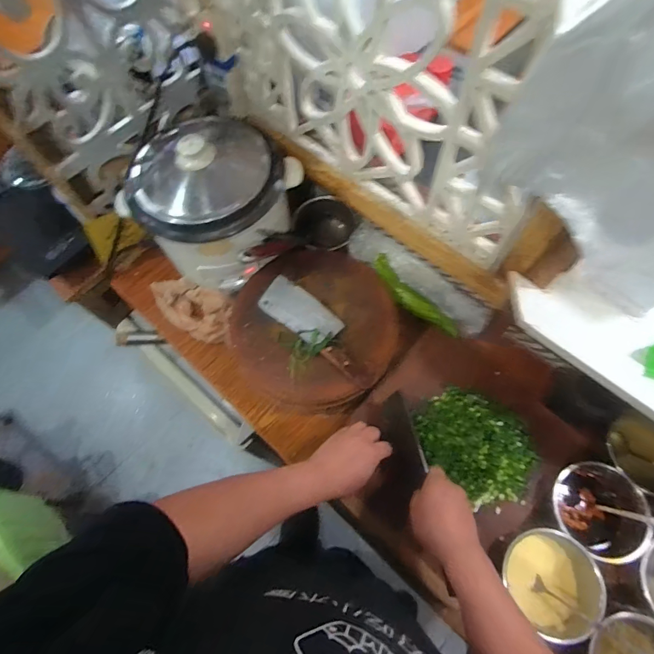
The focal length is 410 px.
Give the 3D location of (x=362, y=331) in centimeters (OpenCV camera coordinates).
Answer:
(6.3, 0.8, 71.4)

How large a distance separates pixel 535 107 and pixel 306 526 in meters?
1.296

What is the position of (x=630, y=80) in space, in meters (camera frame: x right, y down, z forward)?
(0.240, -0.195, 0.321)

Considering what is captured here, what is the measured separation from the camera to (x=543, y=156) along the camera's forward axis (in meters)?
0.412

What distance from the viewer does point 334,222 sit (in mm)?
879

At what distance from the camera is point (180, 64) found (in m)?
0.700

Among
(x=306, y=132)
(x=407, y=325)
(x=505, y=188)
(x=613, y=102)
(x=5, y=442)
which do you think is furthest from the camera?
(x=5, y=442)

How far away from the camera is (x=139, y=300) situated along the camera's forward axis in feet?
2.930

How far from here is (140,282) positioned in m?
0.891

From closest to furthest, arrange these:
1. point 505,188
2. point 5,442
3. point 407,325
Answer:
1. point 505,188
2. point 407,325
3. point 5,442

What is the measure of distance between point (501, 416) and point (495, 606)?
31.2 centimetres

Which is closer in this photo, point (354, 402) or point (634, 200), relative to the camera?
point (634, 200)

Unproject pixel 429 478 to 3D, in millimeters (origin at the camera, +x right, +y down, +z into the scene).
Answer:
(143, 211, 567)

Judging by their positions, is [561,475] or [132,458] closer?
[561,475]

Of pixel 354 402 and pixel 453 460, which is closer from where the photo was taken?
pixel 453 460

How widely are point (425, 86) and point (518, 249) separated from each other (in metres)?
0.248

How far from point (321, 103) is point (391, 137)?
9.08 inches

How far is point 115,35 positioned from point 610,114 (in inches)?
26.14

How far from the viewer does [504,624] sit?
1.308 ft

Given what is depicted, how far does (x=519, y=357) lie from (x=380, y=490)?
36.0cm

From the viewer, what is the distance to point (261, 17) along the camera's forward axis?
0.618m

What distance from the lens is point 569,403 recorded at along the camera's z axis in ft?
2.150

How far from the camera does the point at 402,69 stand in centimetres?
50.6
